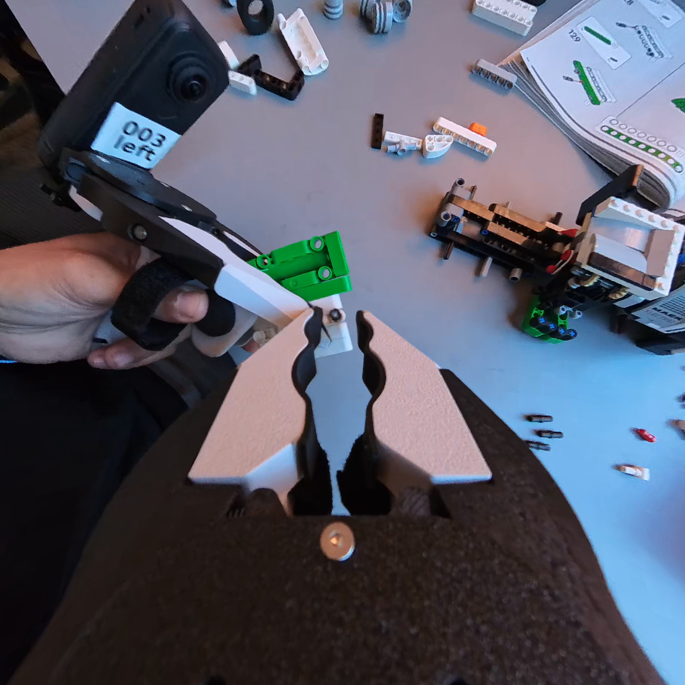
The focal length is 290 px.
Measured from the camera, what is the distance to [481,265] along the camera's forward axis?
234 mm

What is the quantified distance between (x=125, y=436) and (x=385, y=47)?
409mm

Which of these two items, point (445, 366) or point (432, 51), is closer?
point (445, 366)

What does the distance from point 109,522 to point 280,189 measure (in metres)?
0.24

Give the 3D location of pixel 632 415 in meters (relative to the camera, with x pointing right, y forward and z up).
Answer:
(0.221, 0.219, -0.056)

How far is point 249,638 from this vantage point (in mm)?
40

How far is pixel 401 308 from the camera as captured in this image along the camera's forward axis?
22.7 centimetres

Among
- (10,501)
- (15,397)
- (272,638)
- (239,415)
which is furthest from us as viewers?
(15,397)

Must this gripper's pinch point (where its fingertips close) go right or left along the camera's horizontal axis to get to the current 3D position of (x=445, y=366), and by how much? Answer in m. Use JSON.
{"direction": "right", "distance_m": 0.080}

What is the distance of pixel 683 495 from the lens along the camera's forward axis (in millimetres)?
211

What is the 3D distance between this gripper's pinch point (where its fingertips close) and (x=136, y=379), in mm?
241

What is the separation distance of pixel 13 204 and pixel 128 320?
26.7cm

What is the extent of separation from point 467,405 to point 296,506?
16.3cm

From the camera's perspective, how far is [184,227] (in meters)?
0.15

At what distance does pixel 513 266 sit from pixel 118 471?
34.3 centimetres

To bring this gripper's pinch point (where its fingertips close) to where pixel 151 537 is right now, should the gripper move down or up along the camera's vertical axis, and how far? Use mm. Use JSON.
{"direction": "down", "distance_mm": 51}

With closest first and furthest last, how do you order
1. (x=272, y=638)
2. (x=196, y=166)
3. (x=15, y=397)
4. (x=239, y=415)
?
(x=272, y=638) → (x=239, y=415) → (x=15, y=397) → (x=196, y=166)

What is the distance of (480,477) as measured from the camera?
6.3 cm

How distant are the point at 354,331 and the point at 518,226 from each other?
0.15m

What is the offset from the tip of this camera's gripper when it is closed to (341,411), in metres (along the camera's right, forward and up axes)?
(0.000, 0.061, -0.067)

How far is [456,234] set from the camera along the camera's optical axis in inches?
8.95

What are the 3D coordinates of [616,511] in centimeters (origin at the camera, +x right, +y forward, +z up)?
(19.8, 20.8, -12.2)

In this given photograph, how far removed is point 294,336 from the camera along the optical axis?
11.1cm

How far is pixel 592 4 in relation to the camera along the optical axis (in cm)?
27.2

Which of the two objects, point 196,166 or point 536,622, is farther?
point 196,166

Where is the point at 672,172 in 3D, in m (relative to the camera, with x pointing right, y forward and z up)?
(0.261, 0.227, 0.134)

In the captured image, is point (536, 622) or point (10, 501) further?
point (10, 501)
